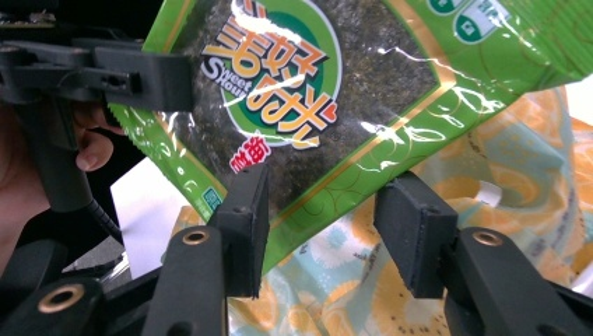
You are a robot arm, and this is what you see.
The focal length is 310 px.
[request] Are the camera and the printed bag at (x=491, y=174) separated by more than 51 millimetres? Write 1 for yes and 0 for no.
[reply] 1
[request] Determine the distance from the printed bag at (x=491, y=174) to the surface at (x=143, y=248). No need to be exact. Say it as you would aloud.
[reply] Three hundred twenty-eight millimetres.
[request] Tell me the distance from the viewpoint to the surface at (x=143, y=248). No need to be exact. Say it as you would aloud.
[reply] Three hundred twenty-six millimetres.
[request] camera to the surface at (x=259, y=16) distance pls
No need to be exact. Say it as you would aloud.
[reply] One hundred millimetres.
